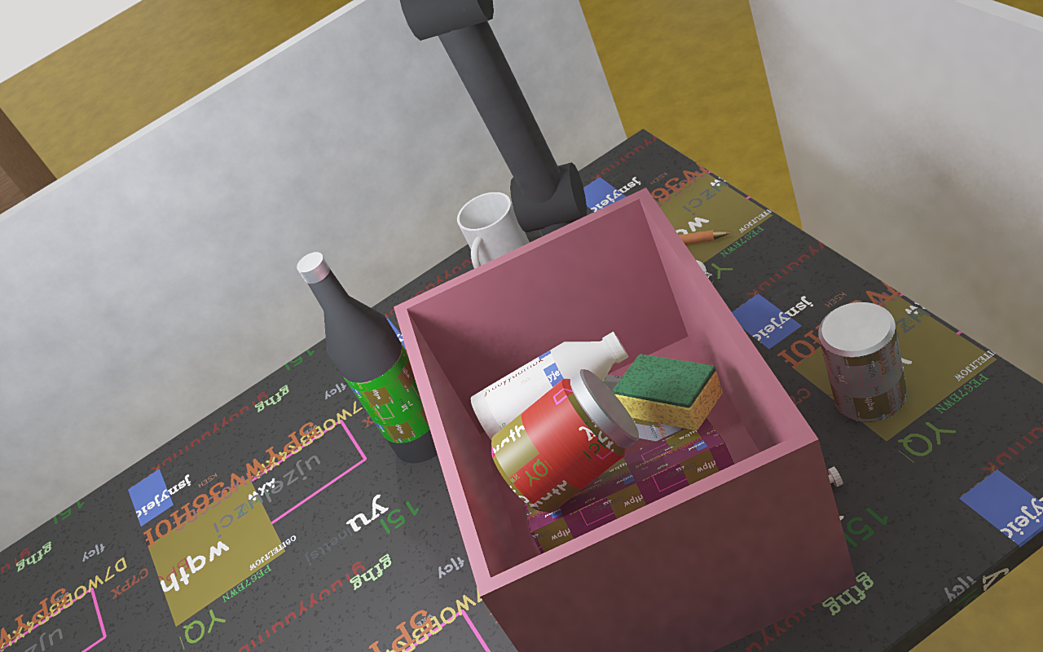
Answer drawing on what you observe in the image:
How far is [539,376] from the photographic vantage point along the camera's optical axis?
3.640 feet

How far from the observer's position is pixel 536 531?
1.01m

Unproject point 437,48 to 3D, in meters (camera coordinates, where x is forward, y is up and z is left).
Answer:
(1.550, 0.384, 0.117)

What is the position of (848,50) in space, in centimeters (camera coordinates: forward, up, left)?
(150.7, 37.0, -44.0)

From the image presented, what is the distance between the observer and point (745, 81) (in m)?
3.07

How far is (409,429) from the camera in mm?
1304

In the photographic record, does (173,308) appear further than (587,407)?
Yes

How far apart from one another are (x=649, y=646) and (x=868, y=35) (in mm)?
862

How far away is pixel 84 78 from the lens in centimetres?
474.6

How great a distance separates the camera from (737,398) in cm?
115.7

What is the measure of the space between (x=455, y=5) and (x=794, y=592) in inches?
25.52

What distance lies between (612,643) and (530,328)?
0.39m

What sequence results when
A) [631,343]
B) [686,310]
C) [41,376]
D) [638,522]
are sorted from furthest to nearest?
[41,376]
[631,343]
[686,310]
[638,522]

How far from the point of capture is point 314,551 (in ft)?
4.28

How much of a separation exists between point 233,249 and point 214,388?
0.739 feet

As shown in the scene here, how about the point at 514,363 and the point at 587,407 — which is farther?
the point at 514,363

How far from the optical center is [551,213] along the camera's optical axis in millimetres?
1355

